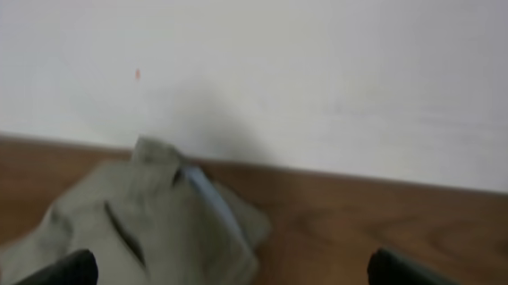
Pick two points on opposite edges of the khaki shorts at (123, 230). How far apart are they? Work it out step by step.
Real size ≈ 25.3 cm
Edges: (47, 211), (257, 264)
Size in the image = √((257 − 47)² + (264 − 211)²) = 217 px
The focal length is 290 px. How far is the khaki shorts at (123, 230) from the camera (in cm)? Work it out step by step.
Depth = focal length × real size / size in the image = 290 × 25.3 / 217 = 33.8 cm
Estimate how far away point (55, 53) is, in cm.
38.9
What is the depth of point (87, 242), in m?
0.338
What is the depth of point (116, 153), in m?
0.523
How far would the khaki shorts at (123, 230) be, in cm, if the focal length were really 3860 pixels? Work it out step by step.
Depth = focal length × real size / size in the image = 3860 × 25.3 / 217 = 450.0 cm
